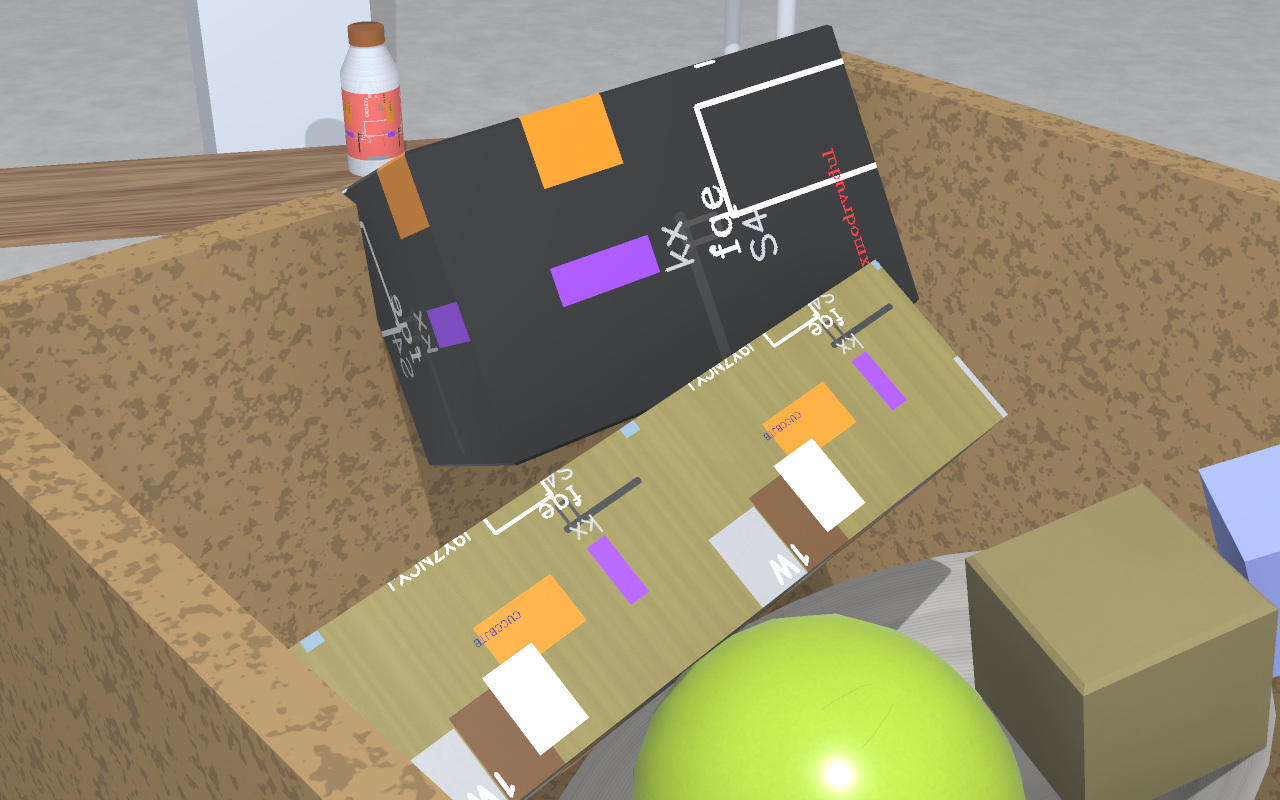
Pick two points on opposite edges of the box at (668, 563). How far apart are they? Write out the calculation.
Actual size ≈ 4.9 cm
Opposite edges: (592, 447), (721, 642)
Apparent size = √((721 - 592)² + (642 - 447)²) = 234 px
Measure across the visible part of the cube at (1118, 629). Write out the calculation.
Actual size ≈ 5.9 cm
Opposite edges: (1070, 514), (1183, 784)
Apparent size = √((1183 - 1070)² + (784 - 514)²) = 293 px
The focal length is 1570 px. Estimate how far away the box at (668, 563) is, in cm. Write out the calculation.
Distance from the camera = focal length × actual size / apparent size = 1570 × 4.9 / 234 = 32.9 cm
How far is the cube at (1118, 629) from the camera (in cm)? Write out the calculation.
Distance from the camera = focal length × actual size / apparent size = 1570 × 5.9 / 293 = 31.6 cm
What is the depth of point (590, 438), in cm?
47.2
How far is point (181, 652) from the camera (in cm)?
23.2
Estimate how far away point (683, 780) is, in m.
0.299
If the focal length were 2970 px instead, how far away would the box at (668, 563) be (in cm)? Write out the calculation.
Distance from the camera = focal length × actual size / apparent size = 2970 × 4.9 / 234 = 62.2 cm
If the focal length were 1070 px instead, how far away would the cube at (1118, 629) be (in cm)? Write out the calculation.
Distance from the camera = focal length × actual size / apparent size = 1070 × 5.9 / 293 = 21.5 cm
